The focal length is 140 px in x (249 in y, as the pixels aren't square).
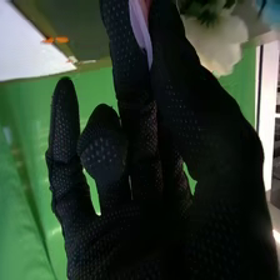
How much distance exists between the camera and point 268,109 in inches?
39.50

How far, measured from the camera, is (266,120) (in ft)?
3.33

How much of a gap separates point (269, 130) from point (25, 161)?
154.6 cm

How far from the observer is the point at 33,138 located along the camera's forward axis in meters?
0.67

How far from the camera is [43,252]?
73.1cm

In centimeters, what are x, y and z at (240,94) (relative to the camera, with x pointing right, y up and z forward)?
(64.8, 16.3, 91.4)

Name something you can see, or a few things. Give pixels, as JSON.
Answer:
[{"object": "black fabric glove", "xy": [104, 150]}]

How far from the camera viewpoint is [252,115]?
0.96m

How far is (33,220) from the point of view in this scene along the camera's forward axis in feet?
2.30

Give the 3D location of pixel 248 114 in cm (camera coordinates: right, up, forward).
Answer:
(72.5, 9.3, 95.1)

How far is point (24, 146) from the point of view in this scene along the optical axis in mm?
664

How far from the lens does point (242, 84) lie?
916 mm
